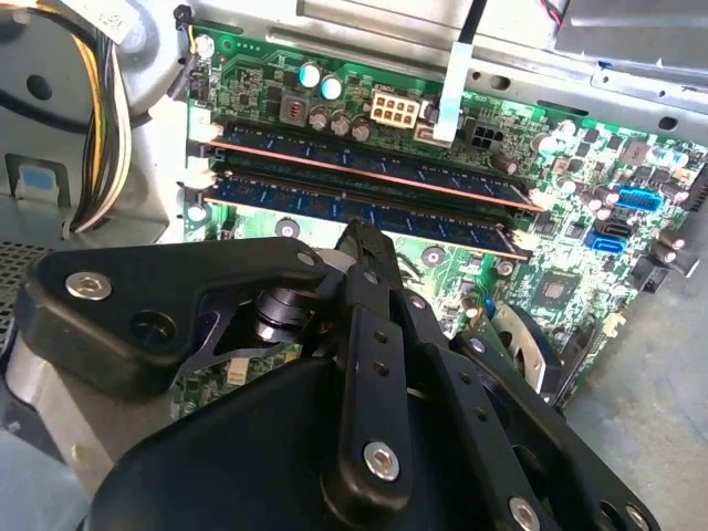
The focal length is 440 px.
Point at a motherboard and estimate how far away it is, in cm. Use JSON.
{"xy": [549, 212], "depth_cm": 19.6}
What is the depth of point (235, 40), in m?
0.174
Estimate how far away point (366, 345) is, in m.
0.086
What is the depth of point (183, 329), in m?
0.071
